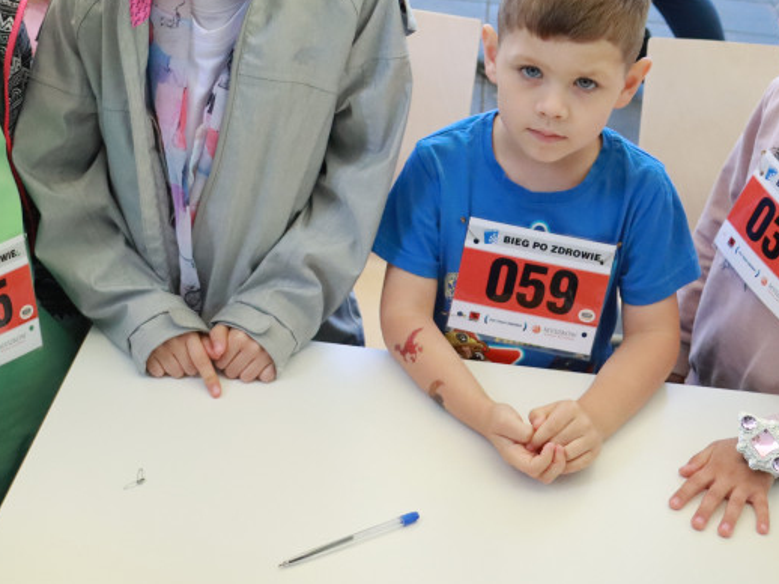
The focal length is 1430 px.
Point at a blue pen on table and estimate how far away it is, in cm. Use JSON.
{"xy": [354, 538], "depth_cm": 120.8}
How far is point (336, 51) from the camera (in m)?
1.44
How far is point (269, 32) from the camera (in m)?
1.41
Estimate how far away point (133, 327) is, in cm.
138.7
